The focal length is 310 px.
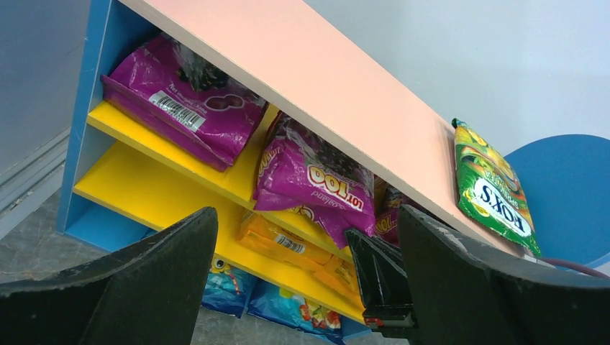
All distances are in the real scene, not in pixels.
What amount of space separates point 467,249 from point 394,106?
0.951 ft

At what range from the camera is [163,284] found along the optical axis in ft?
0.307

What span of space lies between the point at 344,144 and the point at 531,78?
2.076 ft

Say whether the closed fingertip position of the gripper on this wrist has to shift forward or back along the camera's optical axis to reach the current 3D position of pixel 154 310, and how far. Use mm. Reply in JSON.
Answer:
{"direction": "back", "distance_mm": 61}

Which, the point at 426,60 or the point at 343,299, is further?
the point at 426,60

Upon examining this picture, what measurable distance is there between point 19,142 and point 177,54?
0.352 metres

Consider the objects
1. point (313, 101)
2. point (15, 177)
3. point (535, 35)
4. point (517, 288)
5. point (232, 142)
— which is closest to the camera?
point (517, 288)

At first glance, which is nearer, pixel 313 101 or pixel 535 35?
pixel 313 101

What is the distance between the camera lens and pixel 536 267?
7.7cm

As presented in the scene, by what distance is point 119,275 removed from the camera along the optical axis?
7.3 centimetres

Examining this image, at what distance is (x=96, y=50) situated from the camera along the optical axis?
0.231m

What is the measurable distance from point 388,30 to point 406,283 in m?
0.552

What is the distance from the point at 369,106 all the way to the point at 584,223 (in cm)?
28.1

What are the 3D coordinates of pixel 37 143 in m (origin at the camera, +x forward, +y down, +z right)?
(0.502, -0.049, -0.444)

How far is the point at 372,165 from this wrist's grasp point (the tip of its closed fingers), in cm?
13.7

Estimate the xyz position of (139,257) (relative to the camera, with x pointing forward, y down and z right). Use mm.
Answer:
(86, 23, -47)

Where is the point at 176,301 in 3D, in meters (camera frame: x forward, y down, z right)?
(0.103, 0.043, -0.044)

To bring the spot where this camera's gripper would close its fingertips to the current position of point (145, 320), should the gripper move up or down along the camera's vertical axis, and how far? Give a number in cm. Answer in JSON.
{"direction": "down", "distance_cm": 2.2}

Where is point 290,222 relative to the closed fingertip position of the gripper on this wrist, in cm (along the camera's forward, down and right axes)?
(19.9, 3.6, -2.0)

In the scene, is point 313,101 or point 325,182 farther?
point 325,182

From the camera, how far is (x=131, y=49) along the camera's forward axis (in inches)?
10.69

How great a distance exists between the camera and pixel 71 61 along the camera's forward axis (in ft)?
1.548

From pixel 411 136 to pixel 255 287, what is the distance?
0.381m

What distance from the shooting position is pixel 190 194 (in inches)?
17.29

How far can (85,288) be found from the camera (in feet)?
0.202

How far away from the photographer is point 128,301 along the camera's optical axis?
0.076 meters

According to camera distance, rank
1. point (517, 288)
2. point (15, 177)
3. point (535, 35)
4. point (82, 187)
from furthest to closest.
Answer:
point (535, 35) → point (15, 177) → point (82, 187) → point (517, 288)
